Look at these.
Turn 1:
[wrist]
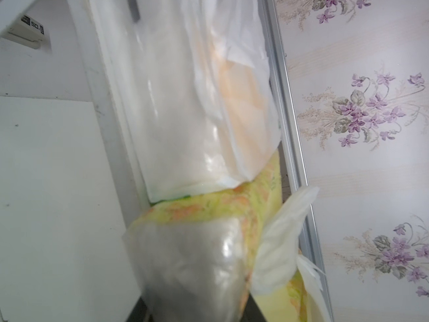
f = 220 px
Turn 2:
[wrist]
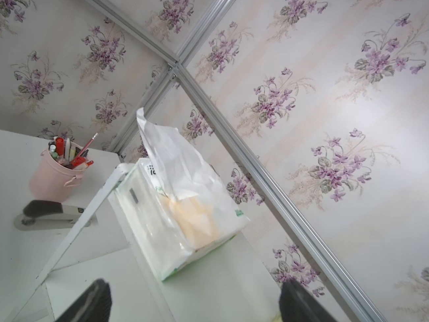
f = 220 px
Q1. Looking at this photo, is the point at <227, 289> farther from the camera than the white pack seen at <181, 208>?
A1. Yes.

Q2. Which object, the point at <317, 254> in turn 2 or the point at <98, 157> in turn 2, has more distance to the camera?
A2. Between the point at <317, 254> in turn 2 and the point at <98, 157> in turn 2, the one lying at greater depth is the point at <98, 157> in turn 2.

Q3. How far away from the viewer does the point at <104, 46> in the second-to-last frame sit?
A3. The depth of the point at <104, 46> in the second-to-last frame is 8.4 centimeters.

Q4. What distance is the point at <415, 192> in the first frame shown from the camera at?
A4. The z-distance from the camera to the point at <415, 192> in the first frame shown is 39.7 centimeters.

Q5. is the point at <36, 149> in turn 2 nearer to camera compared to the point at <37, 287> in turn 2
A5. No.

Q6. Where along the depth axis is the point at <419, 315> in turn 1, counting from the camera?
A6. The range from the camera to the point at <419, 315> in turn 1 is 40.3 centimeters.

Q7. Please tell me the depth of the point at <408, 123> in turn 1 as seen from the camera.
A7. The point at <408, 123> in turn 1 is at a depth of 39.5 centimeters.

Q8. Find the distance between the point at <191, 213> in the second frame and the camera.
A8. The distance between the lens and the point at <191, 213> in the second frame is 19.3 centimeters.

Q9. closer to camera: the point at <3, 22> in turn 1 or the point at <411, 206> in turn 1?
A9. Of the point at <3, 22> in turn 1 and the point at <411, 206> in turn 1, the camera is closer to the point at <3, 22> in turn 1.

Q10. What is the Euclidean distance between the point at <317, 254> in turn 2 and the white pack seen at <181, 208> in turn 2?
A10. The vector from the point at <317, 254> in turn 2 to the white pack seen at <181, 208> in turn 2 has a length of 36.8 centimeters.

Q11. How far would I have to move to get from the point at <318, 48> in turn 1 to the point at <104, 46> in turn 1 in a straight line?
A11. The point at <318, 48> in turn 1 and the point at <104, 46> in turn 1 are 43.7 centimeters apart.

